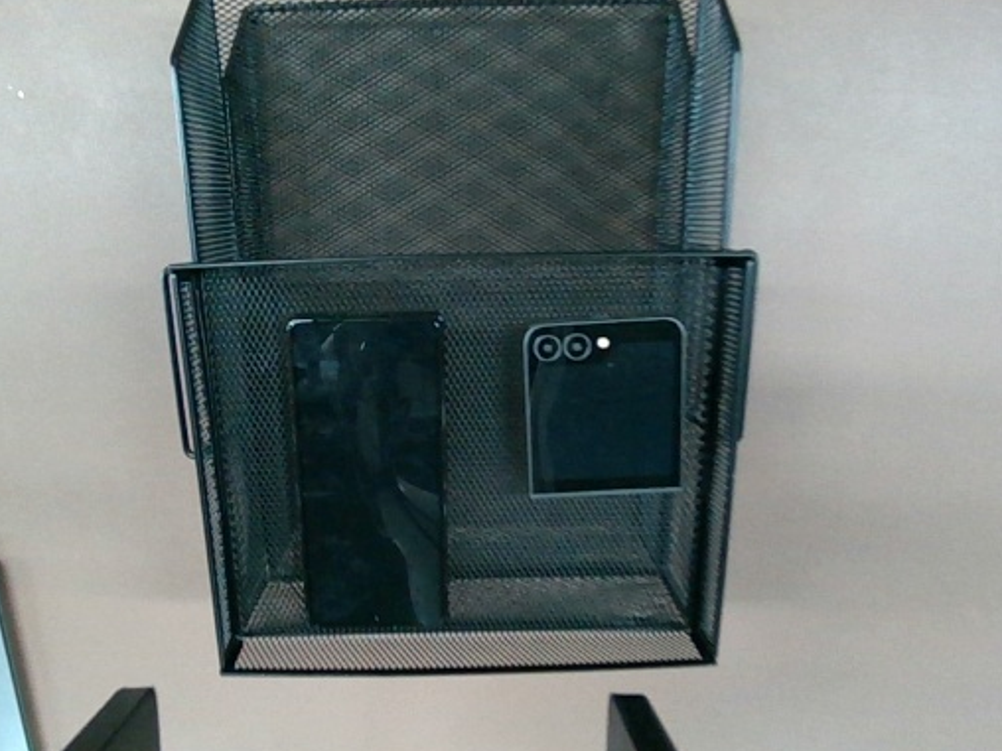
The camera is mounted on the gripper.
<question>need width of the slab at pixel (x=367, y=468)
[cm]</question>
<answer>7</answer>
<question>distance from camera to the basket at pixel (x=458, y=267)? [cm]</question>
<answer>34</answer>
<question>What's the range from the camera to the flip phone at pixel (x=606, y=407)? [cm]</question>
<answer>35</answer>
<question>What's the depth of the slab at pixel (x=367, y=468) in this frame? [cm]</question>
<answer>36</answer>
